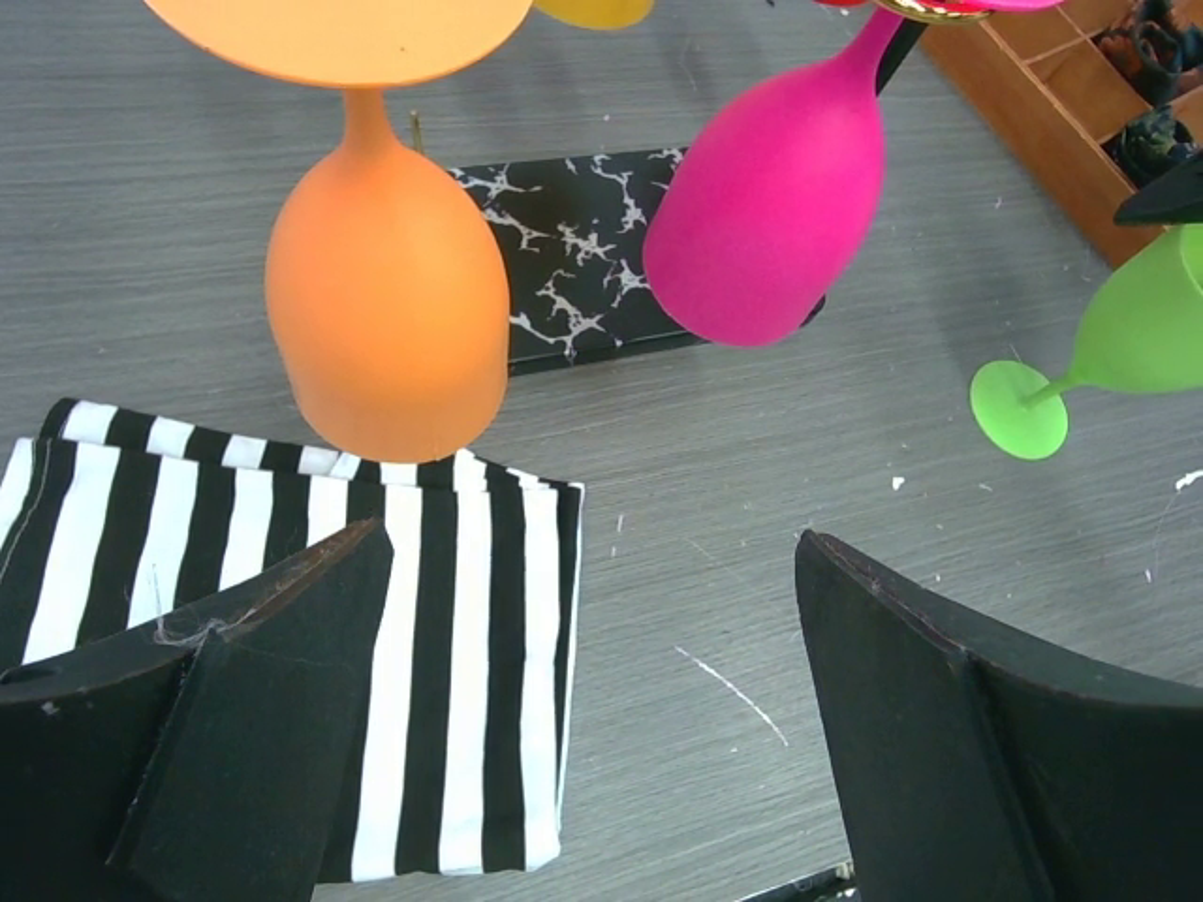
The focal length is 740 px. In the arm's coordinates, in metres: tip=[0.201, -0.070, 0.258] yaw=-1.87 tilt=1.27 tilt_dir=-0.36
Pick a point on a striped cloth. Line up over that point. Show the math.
Striped cloth: pixel (136, 515)
Where the gripper would land: (504, 661)
Gap right in the image ≈ -0.185 m
Gap up in the image ≈ 0.062 m
Image right, in the arm's axes = (cos(yaw), sin(yaw)) = (cos(-1.87), sin(-1.87)) = (-0.295, -0.956)
Image up, in the arm's axes = (-sin(yaw), cos(yaw)) = (0.956, -0.295)
Move = gap right × image right + gap up × image up = -0.185 × (-0.295, -0.956) + 0.062 × (0.956, -0.295) = (0.114, 0.159) m
Goal = tip + move = (0.201, -0.070) + (0.114, 0.159) = (0.315, 0.089) m
Distance to move = √(0.114² + 0.159²) = 0.196 m
Lined up already (within 0.02 m)? 0.196 ≥ 0.02, so no
